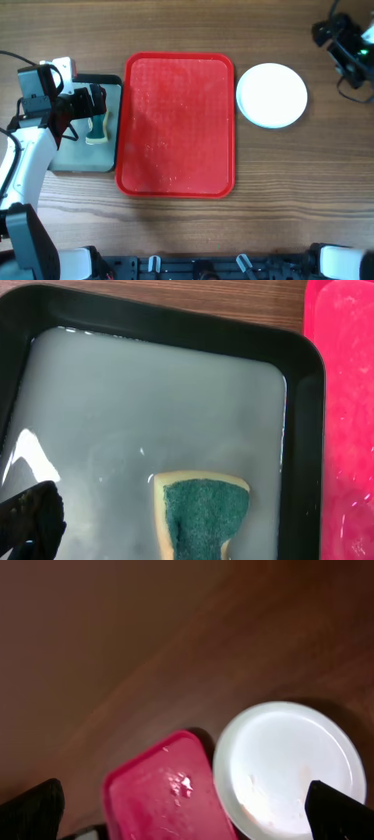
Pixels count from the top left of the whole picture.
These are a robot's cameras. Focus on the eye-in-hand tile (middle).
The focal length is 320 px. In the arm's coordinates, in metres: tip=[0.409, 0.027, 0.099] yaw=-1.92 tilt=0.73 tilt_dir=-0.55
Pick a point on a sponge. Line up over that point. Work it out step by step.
Sponge: at (199, 512)
Going straight down, the gripper lands at: (192, 485)
Offset right in the picture ≈ 0.004 m
Offset up in the picture ≈ -0.013 m
Picture right, in the arm's axes = (cos(yaw), sin(yaw)) = (cos(-1.92), sin(-1.92)) = (-0.342, -0.940)
Picture up, in the arm's axes = (-sin(yaw), cos(yaw)) = (0.940, -0.342)
Move = offset right × picture right + offset up × picture up = 0.004 × (-0.342, -0.940) + (-0.013) × (0.940, -0.342) = (-0.014, 0.001) m
Goal = tip + move = (0.409, 0.027) + (-0.014, 0.001) = (0.395, 0.028) m
Distance to move = √((-0.014)² + 0.001²) = 0.014 m
Already lined up (within 0.02 m)? 0.014 < 0.02, so yes
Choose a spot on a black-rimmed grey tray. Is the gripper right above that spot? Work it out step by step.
Black-rimmed grey tray: at (152, 310)
Going straight down, the gripper lands at: (192, 485)
Offset right in the picture ≈ -0.027 m
Offset up in the picture ≈ 0.094 m
Picture right, in the arm's axes = (cos(yaw), sin(yaw)) = (cos(-1.92), sin(-1.92)) = (-0.342, -0.940)
Picture up, in the arm's axes = (-sin(yaw), cos(yaw)) = (0.940, -0.342)
Move = offset right × picture right + offset up × picture up = -0.027 × (-0.342, -0.940) + 0.094 × (0.940, -0.342) = (0.098, -0.007) m
Goal = tip + move = (0.409, 0.027) + (0.098, -0.007) = (0.507, 0.020) m
Distance to move = √(0.098² + (-0.007)²) = 0.098 m
Lined up (within 0.02 m)? 0.098 ≥ 0.02, so no
